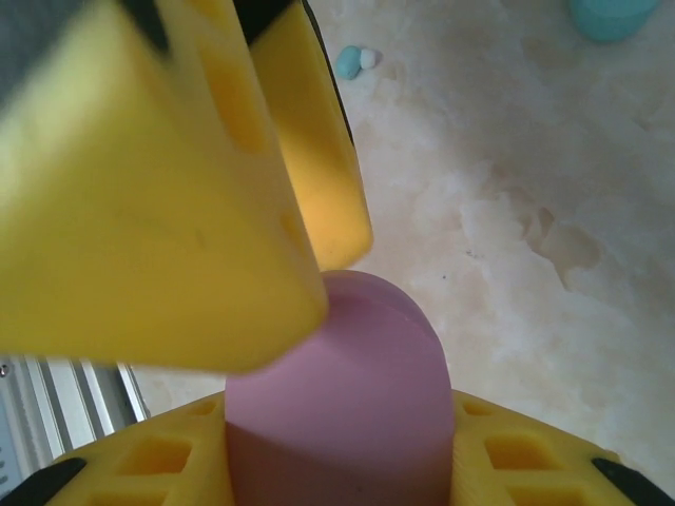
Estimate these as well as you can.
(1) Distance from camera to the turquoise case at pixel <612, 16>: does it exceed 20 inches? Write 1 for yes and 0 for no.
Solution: 0
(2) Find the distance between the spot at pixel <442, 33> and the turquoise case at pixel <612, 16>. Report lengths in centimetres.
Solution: 9.2 centimetres
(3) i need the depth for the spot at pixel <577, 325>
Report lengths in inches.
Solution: 8.4 inches
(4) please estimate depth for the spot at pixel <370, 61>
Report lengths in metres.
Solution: 0.269 metres
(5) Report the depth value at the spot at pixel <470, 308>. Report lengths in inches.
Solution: 9.1 inches
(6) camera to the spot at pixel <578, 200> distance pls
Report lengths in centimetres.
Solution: 22.2 centimetres
